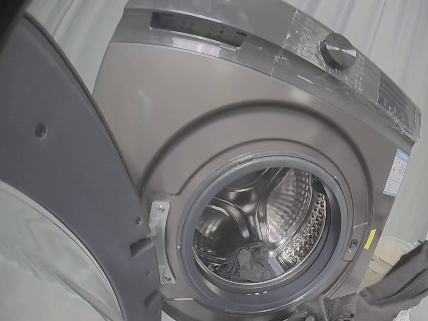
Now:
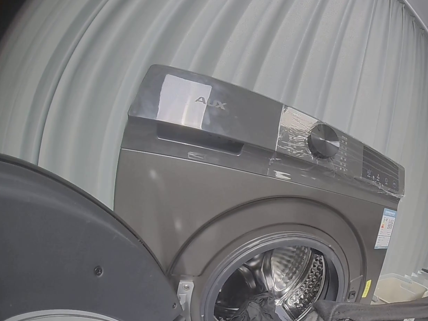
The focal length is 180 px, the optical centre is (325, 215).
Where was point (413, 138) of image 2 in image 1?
[425, 102]
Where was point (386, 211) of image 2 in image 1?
[399, 153]
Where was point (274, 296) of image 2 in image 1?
[268, 247]
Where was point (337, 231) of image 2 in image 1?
[345, 162]
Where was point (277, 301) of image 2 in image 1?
[271, 253]
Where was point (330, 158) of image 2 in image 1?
[345, 72]
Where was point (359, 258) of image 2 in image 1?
[365, 201]
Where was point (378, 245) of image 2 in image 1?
[386, 191]
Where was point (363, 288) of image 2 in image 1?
[366, 237]
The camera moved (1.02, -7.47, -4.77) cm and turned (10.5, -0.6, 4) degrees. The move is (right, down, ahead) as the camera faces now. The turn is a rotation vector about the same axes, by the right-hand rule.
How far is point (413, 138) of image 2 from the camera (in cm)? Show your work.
In image 1: (425, 102)
Lens distortion: too large to triangulate
Depth by eye ≈ 143.5 cm
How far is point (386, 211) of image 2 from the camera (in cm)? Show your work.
In image 1: (399, 153)
Lens distortion: too large to triangulate
Depth by eye ≈ 46.3 cm
